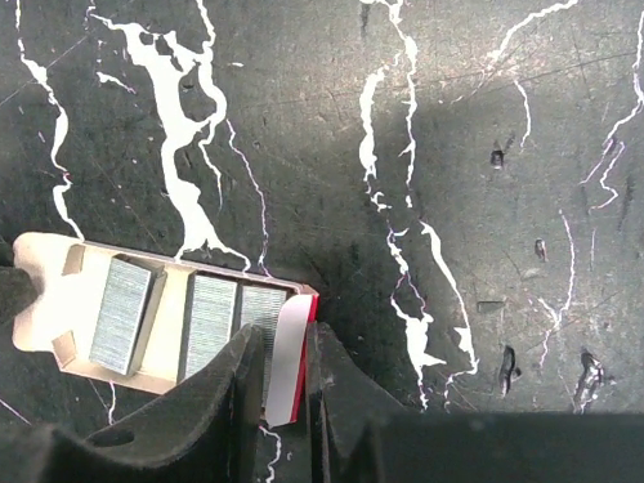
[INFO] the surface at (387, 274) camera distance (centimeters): 15
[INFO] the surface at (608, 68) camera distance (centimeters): 14
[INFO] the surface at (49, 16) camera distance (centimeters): 15
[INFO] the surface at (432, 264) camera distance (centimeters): 15
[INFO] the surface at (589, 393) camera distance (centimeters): 15
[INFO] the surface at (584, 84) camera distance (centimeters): 14
